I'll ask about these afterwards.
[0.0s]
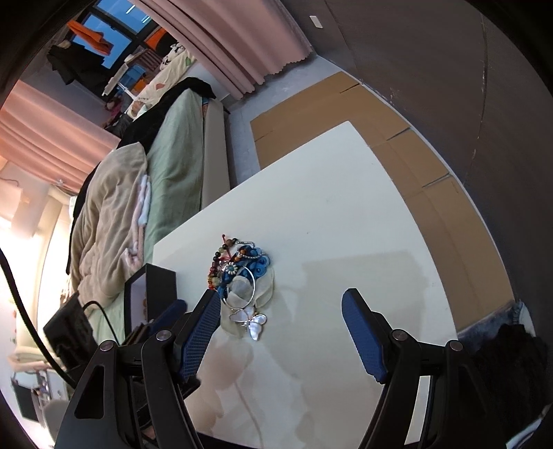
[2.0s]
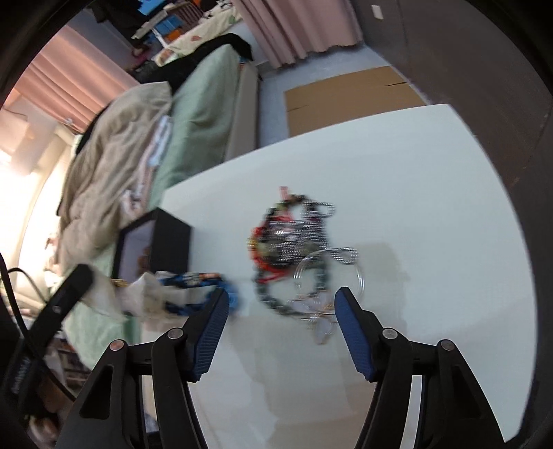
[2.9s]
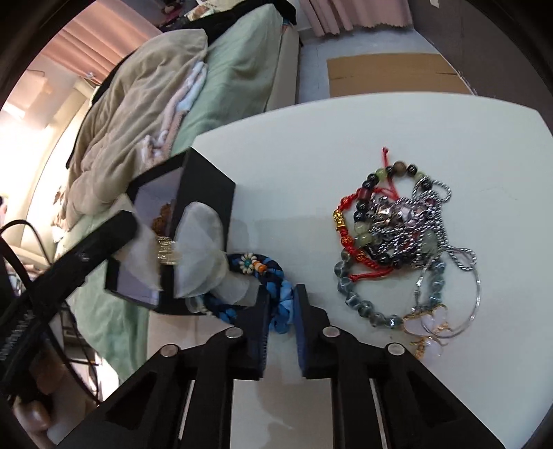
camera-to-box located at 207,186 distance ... 151 millimeters
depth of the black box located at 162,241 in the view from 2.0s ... 209 millimeters
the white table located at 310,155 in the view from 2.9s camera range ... 161 millimeters
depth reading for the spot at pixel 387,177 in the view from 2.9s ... 127 millimeters
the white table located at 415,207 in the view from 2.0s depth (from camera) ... 150 millimeters
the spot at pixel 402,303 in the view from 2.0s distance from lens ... 132 millimeters
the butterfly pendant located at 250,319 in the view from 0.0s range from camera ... 222 millimeters
